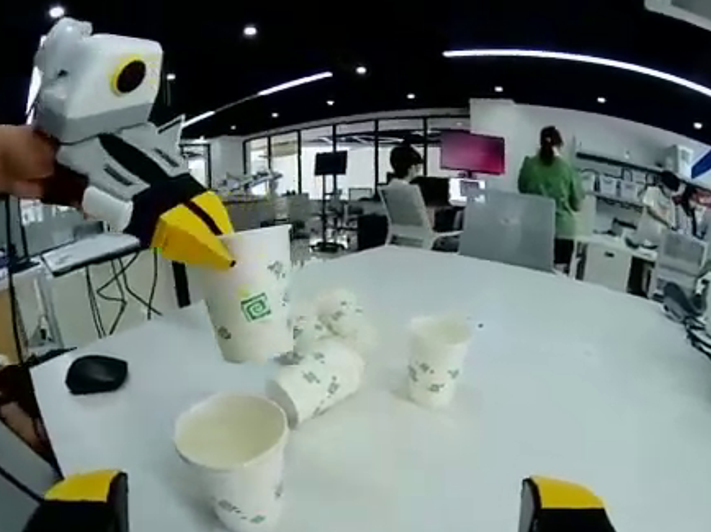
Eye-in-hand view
Operator: Please tell me the depth of the open-mouthed near-edge cup at (233, 455) as seen from the camera. I need it in cm. No need to be exact.
Robot: 19 centimeters
Operator: How wide must the gripper open to fit around the white printed paper cup at (248, 297)? I need it in cm. No need to be exact.
Robot: 5 centimeters
Operator: How far away does the white printed paper cup at (248, 297) sit from the point where this was shot? I need it in cm. No need to be exact.
Robot: 21 centimeters
